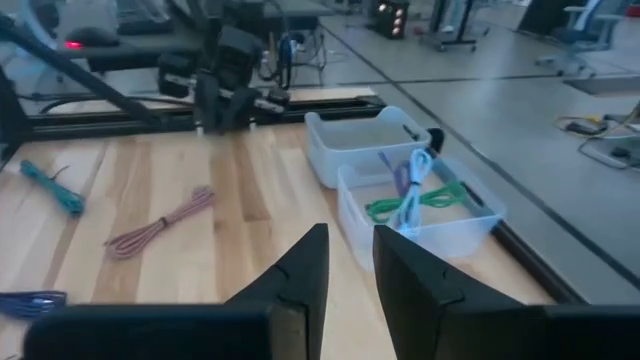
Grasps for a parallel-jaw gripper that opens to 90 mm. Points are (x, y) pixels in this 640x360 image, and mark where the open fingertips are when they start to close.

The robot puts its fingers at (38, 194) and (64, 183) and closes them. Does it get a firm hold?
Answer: Yes

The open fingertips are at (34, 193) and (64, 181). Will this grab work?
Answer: Yes

